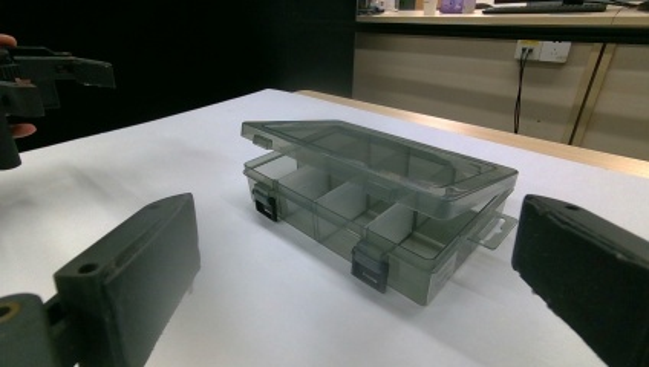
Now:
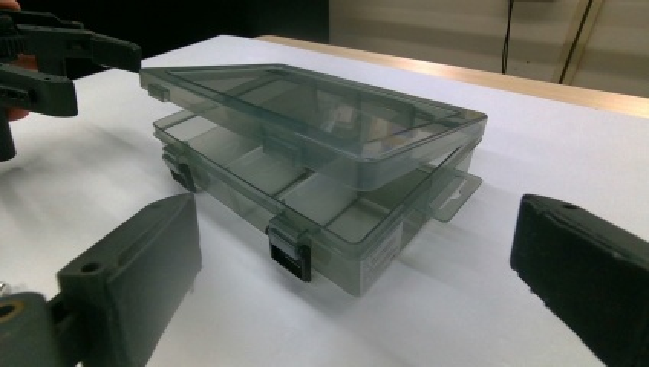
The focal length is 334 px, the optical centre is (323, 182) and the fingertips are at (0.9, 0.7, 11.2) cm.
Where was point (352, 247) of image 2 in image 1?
[427, 262]
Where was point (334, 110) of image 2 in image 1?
[391, 161]
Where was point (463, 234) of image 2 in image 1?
[501, 264]
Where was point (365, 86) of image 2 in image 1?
[413, 143]
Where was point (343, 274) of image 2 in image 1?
[414, 286]
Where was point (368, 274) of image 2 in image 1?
[433, 287]
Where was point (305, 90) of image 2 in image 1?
[362, 143]
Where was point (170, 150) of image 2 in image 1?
[261, 186]
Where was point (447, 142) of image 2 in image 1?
[491, 190]
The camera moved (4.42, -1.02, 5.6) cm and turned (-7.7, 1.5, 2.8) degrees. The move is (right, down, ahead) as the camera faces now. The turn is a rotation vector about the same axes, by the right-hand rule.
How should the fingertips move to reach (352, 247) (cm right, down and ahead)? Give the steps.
In image 1: (427, 262)
Lens distortion: small
Without the rotation = (427, 262) rotated by (7.7, -1.5, -2.8) degrees = (418, 211)
Parallax in x = 418 − 352 = 66 px
Pixels from centre = 418 − 323 = 95 px
Depth = (focal length × move right − pixels from centre × move ahead) / parallax = (334 × 4.42 − 95 × 5.6) / 66 = (1476.28 − 532) / 66 = 944.28 / 66 = 14.3 cm
Right of the camera = (x − centre x) × depth / focal length = (352 − 323) × 14.3 / 334 = 1.2 cm
Down from the camera = (y − centre y) × depth / focal length = (247 − 182) × 14.3 / 334 = 2.8 cm
Offset = (right, down, depth) − fingertips = (1.2, 2.8, 14.3) − (0.9, 0.7, 11.2) = (0.3, 2.1, 3.1) cm
Between the fingers? no
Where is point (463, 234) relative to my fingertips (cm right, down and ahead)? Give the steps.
In image 1: (501, 264)
Lens distortion: small, but the parallax is too slight for a reliable depth
Estimated depth ≈ 19.3 cm
Right of the camera = (x − centre x) × depth / focal length = (463 − 323) × 19.3 / 334 = 8.1 cm
Down from the camera = (y − centre y) × depth / focal length = (234 − 182) × 19.3 / 334 = 3.0 cm
Offset = (right, down, depth) − fingertips = (8.1, 3.0, 19.3) − (0.9, 0.7, 11.2) = (7.2, 2.3, 8.1) cm
Between the fingers? no
